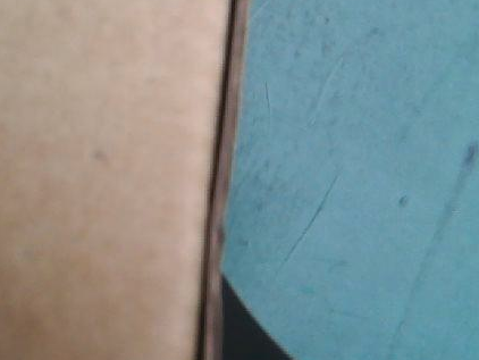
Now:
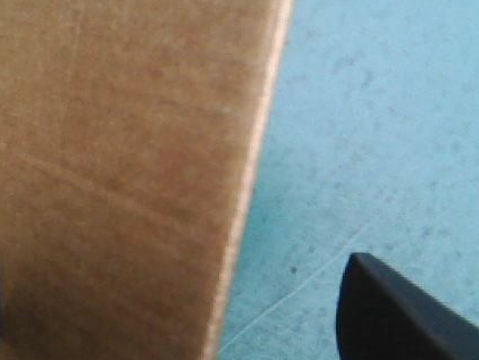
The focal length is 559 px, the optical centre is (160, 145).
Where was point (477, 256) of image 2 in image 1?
out of view
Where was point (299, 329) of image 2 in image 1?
[290, 20]
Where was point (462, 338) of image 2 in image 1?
on the gripper
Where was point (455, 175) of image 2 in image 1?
out of view
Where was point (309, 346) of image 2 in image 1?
[300, 32]
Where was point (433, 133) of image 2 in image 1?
out of view
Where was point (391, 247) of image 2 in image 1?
out of view
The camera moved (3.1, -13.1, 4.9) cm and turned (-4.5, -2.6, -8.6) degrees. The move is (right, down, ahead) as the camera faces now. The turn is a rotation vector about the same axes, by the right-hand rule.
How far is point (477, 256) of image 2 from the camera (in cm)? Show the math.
Match in image 1: out of view, so can't triangulate
Depth: about 19.7 cm
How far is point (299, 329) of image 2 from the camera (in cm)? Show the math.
Match in image 1: (290, 20)
Lens distortion: small
Without the rotation = (290, 20) rotated by (4.5, 2.6, 8.6) degrees = (341, -5)
Disparity in y = -5 - 329 = -334 px
Pixels from centre = -5 - 145 = -150 px
Depth = (focal length * move down - pixels from centre * move ahead) / disparity = (559 * (-13.1) - (-150) * 4.9) / (-334) = (-7322.9 - (-735)) / (-334) = -6587.9 / (-334) = 19.7 cm
